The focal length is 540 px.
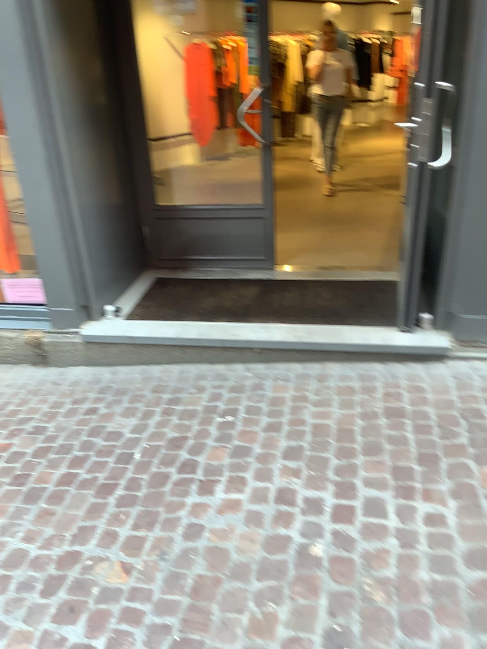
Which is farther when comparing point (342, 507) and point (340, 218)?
point (340, 218)

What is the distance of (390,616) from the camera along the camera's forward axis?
1.61 meters

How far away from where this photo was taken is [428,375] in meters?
2.70

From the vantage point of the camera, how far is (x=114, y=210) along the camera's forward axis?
3.61m

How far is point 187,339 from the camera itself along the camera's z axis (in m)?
3.03

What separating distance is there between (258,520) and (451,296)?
1527mm

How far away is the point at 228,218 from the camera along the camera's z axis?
378 cm

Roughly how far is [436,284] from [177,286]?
5.52 feet

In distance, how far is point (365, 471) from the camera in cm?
215

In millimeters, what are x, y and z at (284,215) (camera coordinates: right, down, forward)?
(384, -941, 4953)

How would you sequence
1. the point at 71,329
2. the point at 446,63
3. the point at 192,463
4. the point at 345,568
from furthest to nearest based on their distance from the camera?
the point at 71,329 > the point at 446,63 > the point at 192,463 > the point at 345,568

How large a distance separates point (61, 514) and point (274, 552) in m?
0.88

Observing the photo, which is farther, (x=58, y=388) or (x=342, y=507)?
(x=58, y=388)

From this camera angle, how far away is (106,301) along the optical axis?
346cm

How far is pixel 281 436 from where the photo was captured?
2.42 m

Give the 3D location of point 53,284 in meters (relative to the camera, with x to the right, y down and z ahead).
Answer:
(-1.09, -0.19, 3.11)

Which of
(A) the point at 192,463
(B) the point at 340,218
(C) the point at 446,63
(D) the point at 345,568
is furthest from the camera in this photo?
(B) the point at 340,218

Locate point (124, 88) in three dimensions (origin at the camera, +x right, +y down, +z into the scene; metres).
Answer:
(-0.78, -1.52, 3.56)

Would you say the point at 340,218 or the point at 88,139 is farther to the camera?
the point at 340,218

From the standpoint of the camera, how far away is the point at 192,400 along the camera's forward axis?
276 cm

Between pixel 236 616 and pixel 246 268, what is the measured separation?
252cm

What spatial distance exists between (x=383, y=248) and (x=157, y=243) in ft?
5.59

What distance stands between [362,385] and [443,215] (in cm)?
92
